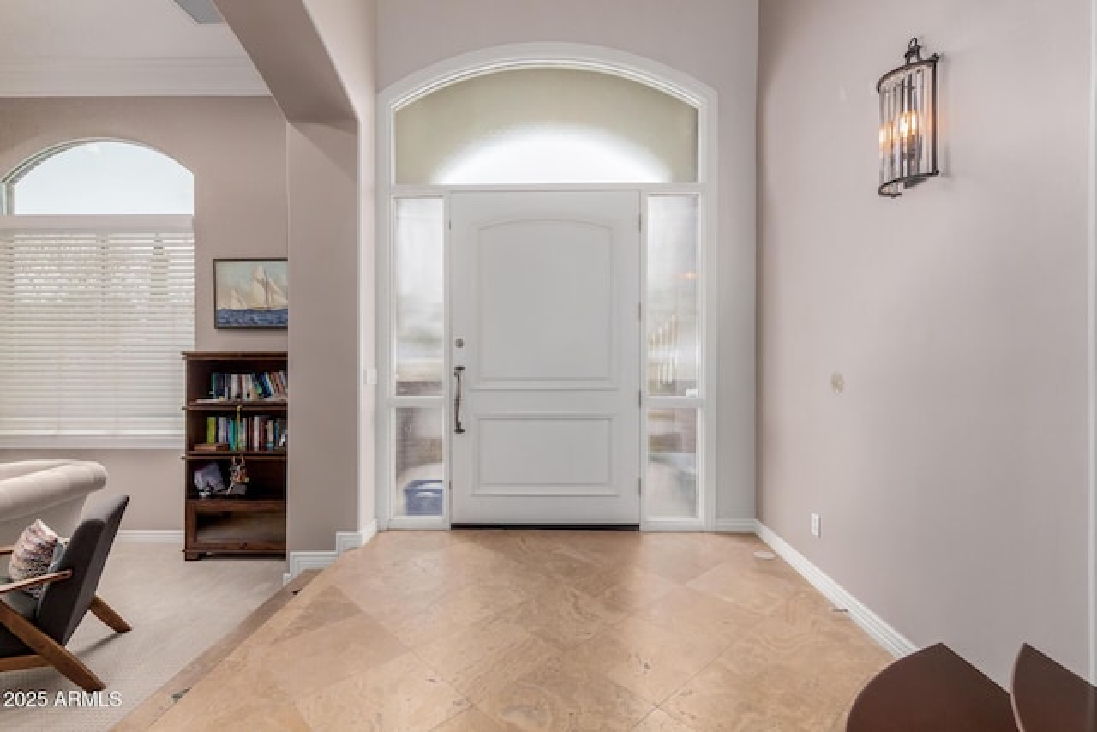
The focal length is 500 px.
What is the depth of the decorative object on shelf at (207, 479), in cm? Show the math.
Opposite edges: (207, 463), (217, 496)
True size ≈ 24.2 cm
Size in the image = √((217 − 207)² + (496 − 463)²) = 34 px
Distance = focal length × true size / size in the image = 500 × 24.2 / 34 = 355.9 cm
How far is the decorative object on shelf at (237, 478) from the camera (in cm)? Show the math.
Opposite edges: (241, 455), (236, 496)
True size ≈ 29.0 cm
Size in the image = √((241 − 236)² + (496 − 455)²) = 41 px
Distance = focal length × true size / size in the image = 500 × 29.0 / 41 = 353.7 cm
